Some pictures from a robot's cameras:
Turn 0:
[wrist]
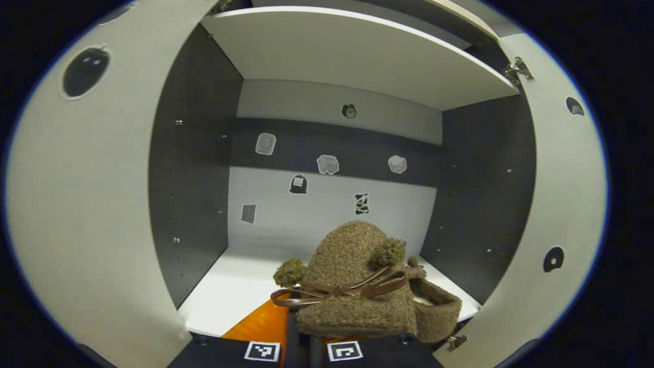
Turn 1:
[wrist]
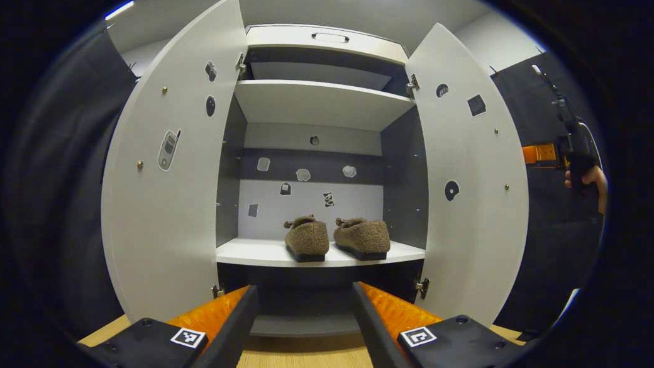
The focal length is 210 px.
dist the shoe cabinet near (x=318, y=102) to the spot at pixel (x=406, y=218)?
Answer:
46 cm
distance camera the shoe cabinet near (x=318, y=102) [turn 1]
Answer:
55 cm
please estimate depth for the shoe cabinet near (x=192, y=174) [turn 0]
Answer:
23 cm
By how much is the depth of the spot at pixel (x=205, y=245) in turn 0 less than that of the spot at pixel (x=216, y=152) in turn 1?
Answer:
8 cm
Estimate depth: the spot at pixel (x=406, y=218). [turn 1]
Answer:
55 cm
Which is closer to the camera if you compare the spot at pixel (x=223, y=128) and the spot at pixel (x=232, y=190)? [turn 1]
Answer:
the spot at pixel (x=223, y=128)
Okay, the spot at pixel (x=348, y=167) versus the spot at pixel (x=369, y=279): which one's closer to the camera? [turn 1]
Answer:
the spot at pixel (x=369, y=279)
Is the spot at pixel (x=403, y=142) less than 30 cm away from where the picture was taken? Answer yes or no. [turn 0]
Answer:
no
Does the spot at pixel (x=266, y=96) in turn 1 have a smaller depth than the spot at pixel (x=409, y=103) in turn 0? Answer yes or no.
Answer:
no
